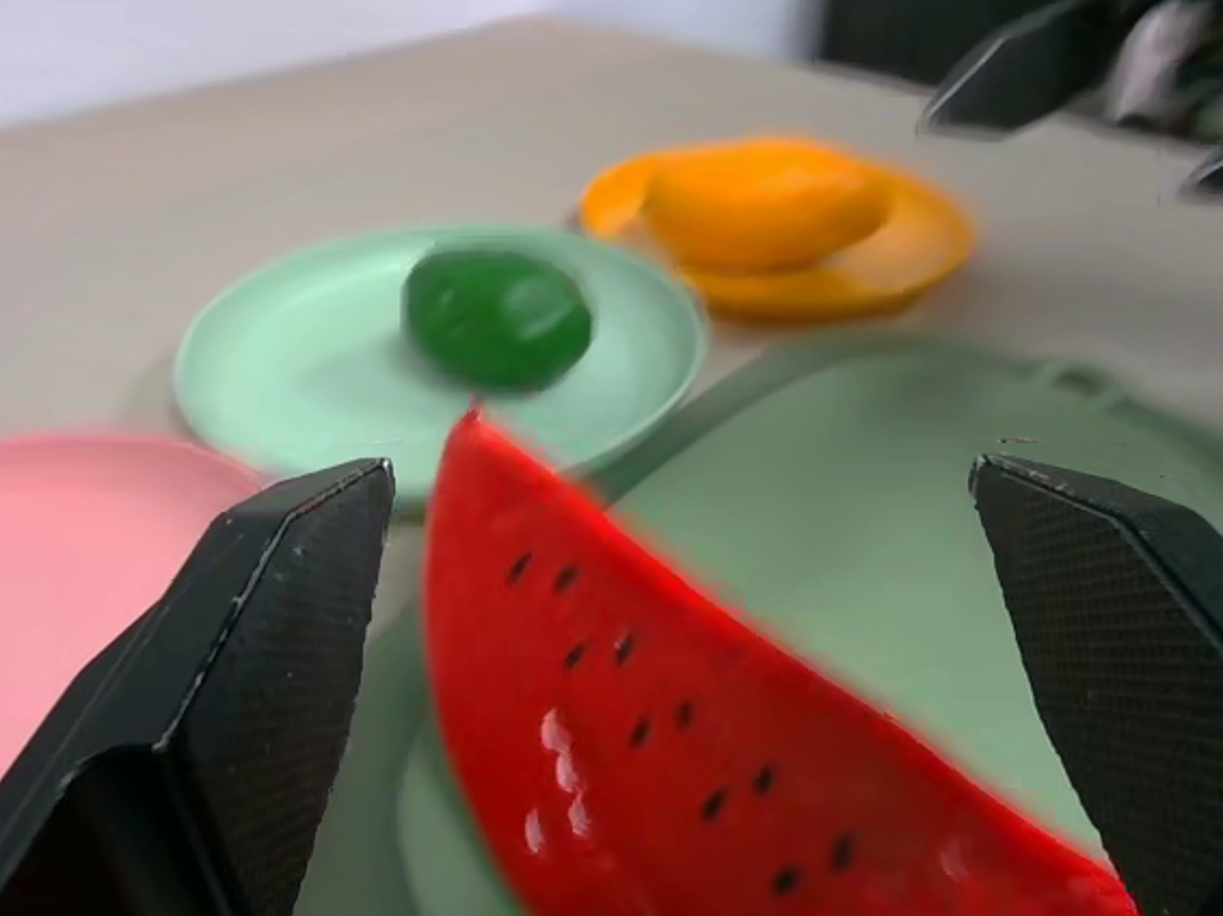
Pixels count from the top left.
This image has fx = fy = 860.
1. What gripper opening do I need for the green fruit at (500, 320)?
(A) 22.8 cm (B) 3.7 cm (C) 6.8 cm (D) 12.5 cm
(C) 6.8 cm
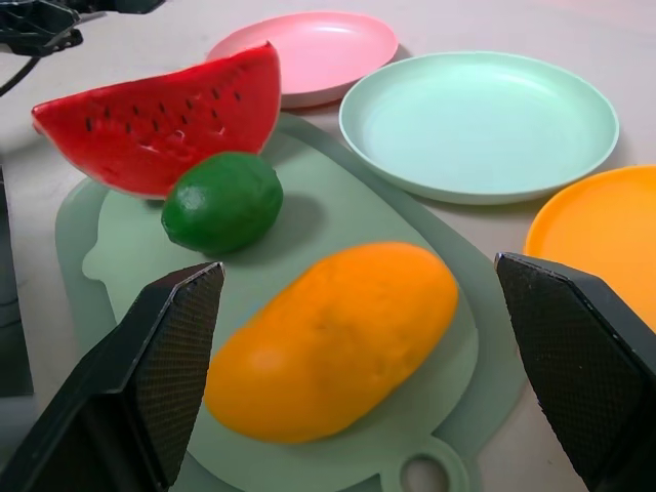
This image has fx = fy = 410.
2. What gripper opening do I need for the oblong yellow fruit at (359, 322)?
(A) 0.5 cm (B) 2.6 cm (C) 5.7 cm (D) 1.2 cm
(C) 5.7 cm
